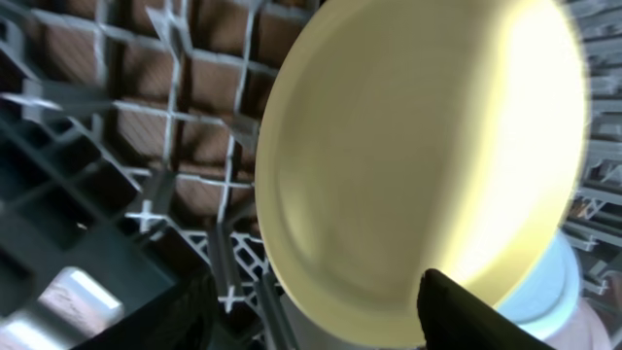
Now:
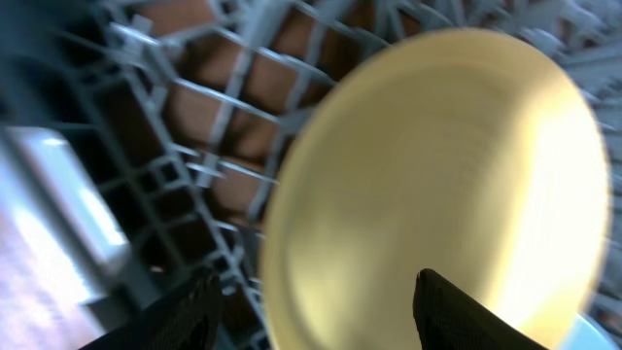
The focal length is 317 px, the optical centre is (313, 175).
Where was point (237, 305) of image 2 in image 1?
[179, 250]
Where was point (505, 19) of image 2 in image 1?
out of view
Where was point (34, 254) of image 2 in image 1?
out of view
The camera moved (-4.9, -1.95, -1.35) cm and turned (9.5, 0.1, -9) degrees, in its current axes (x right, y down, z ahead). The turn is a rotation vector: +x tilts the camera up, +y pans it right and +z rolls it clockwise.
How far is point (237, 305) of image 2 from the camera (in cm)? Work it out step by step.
In image 1: (179, 250)
Lens distortion: small
Without the rotation = (179, 250) rotated by (-9.5, -0.1, 9) degrees = (157, 284)
Shift in x = 157 - 237 = -80 px
Pixels from centre = 157 - 313 = -156 px
Depth = (focal length · move right - pixels from centre · move ahead) / shift = (317 · (-4.9) - (-156) · (-1.35)) / (-80) = (-1553.3 - 210.6) / (-80) = -1763.9 / (-80) = 22.0 cm
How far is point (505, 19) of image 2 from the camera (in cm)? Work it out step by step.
In image 1: out of view, so can't triangulate
Depth ≈ 25.4 cm
